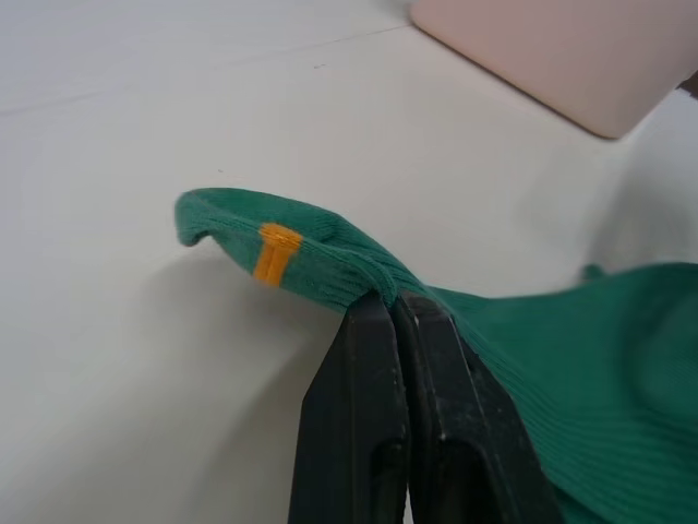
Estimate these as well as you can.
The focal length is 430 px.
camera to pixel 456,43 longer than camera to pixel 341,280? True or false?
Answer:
true
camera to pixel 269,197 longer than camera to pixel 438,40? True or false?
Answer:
false
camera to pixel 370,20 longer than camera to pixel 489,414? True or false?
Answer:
true
